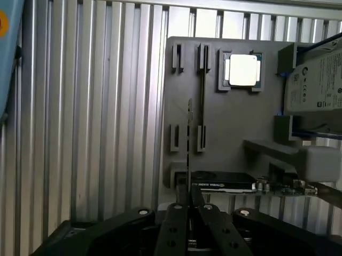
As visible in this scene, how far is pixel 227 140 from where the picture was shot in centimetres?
30.5

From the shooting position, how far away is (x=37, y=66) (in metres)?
0.29

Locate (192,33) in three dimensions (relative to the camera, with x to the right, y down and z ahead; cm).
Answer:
(3.2, -14.2, 30.5)

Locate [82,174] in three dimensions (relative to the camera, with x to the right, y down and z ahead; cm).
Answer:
(-12.8, 6.4, 30.4)

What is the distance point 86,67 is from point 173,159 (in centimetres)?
18.1

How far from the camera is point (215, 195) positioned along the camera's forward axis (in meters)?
0.32

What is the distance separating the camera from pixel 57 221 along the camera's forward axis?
306 millimetres

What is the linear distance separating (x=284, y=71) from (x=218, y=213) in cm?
25.7

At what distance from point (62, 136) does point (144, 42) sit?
7.08 inches

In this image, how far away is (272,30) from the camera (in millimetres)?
310

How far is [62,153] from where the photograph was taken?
11.85 inches

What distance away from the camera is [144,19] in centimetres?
29.8

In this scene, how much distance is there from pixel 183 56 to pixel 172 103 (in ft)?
0.22

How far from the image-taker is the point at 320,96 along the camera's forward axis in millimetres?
234

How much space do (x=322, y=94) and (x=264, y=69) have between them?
85 millimetres

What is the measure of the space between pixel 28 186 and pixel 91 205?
3.68 inches

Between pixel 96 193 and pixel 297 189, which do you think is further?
pixel 96 193

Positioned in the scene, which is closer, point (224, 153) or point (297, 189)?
point (297, 189)

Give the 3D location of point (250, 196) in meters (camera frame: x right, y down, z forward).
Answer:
(0.123, 0.101, 0.322)

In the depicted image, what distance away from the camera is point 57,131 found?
0.982 ft
